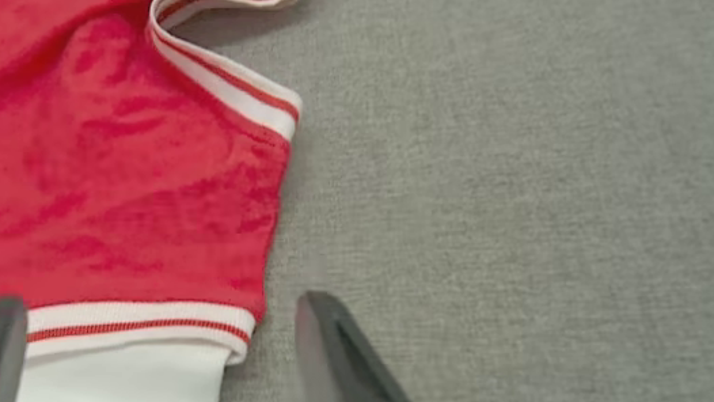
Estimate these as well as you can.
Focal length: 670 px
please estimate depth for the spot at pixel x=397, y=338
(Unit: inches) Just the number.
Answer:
6.9
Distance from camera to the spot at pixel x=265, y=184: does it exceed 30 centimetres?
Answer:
No
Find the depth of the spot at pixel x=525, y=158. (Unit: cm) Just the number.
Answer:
21.7
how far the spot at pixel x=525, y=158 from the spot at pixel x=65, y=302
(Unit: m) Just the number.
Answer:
0.139
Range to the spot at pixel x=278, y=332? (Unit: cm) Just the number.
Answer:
17.6
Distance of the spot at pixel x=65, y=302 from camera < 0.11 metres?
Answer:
No
